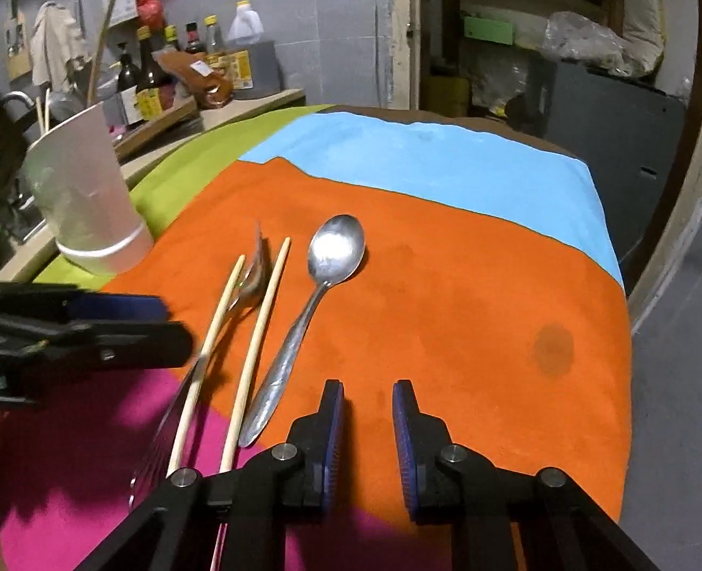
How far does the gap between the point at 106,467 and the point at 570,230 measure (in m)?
0.316

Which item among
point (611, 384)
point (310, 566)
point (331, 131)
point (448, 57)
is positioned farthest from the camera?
point (448, 57)

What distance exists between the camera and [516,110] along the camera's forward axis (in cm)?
121.6

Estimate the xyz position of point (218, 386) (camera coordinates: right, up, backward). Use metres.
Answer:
(-0.062, -0.046, -0.139)

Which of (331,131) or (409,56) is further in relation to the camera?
(409,56)

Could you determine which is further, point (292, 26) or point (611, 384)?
point (292, 26)

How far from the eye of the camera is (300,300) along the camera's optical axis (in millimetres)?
175

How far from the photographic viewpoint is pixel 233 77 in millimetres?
615

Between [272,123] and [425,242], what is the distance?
0.324 meters

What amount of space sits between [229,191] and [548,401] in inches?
10.69

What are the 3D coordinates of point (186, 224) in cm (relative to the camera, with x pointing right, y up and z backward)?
(-13.4, 5.1, -24.3)

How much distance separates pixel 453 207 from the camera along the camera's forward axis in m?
0.222

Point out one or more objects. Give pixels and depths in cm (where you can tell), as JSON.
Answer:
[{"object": "dark cabinet", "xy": [619, 107]}, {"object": "counter", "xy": [238, 109], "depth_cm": 56.8}, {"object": "cloth", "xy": [474, 289], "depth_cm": 17.0}]

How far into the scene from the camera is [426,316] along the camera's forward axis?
161mm

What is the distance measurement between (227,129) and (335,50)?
1.150 ft

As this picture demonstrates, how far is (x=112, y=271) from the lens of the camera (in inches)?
8.47

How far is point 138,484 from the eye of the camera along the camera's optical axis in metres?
0.102

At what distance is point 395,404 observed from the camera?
0.109 m
